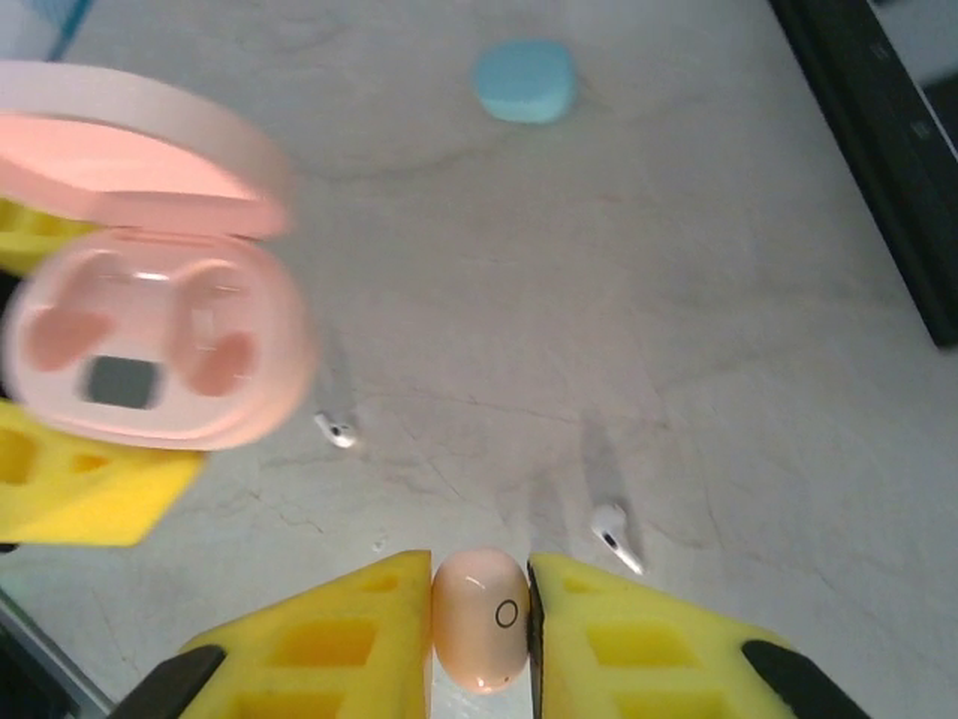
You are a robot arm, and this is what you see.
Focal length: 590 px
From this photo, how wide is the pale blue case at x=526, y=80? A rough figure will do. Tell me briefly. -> Approximately 58 millimeters.
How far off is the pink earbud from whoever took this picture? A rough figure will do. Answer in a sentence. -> It's about 88 millimeters away.
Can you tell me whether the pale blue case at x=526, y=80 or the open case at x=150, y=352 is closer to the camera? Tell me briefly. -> The open case, by the look of it.
